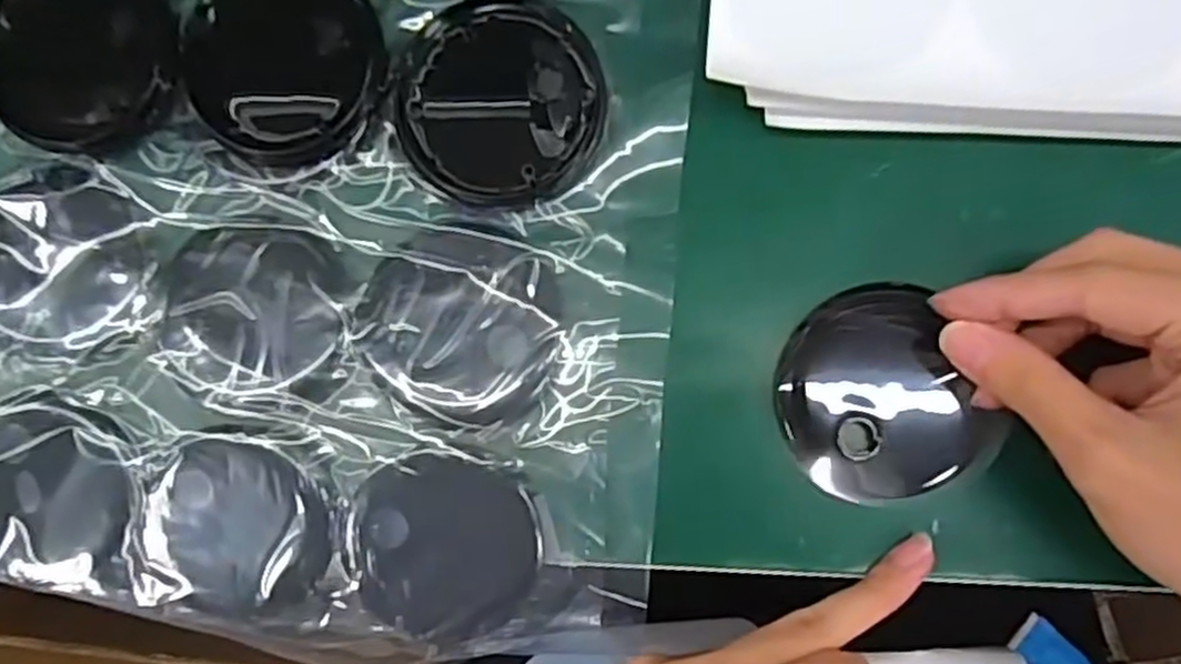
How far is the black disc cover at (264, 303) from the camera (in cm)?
32.2
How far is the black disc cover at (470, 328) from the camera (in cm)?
31.5
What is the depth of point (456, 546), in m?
0.313
